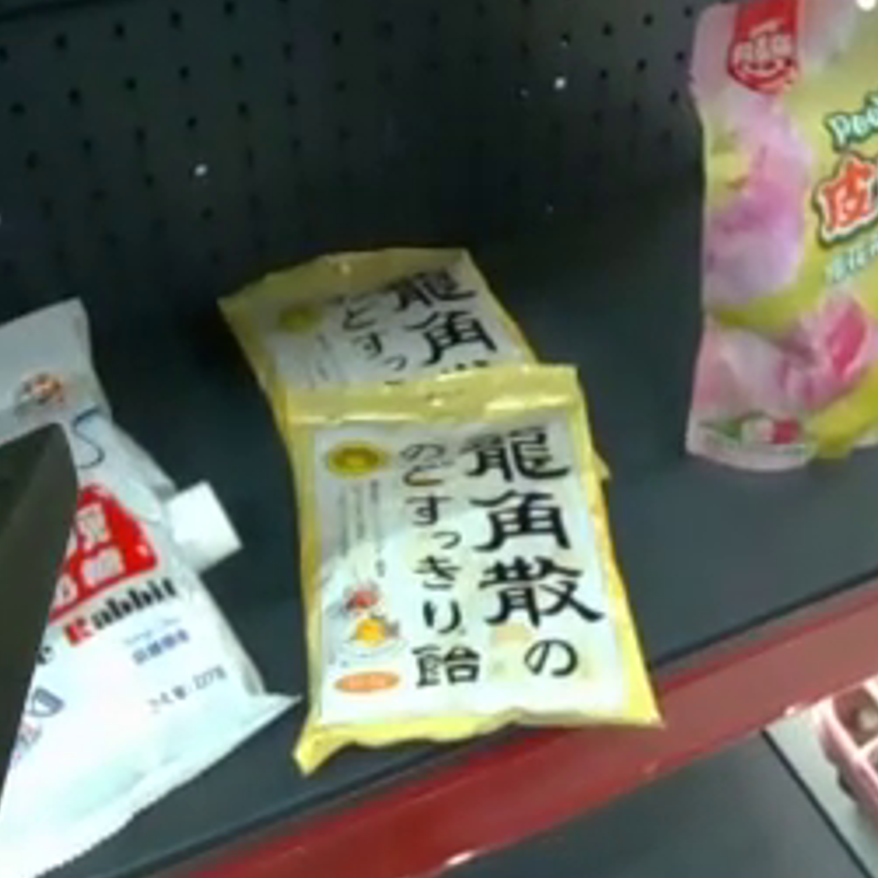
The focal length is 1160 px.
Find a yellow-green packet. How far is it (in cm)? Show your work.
Pixel: (459, 571)
Endpoints: (301, 581), (609, 541)
Size in pixels = sqrt((609 - 301)**2 + (581 - 541)**2) = 311 px
Real size ~ 12.4 cm
Depth = focal length * real size / size in pixels = 1160 * 12.4 / 311 = 46.3 cm
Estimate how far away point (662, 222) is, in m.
0.65
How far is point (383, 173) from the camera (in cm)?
58.4
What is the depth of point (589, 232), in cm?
64.3
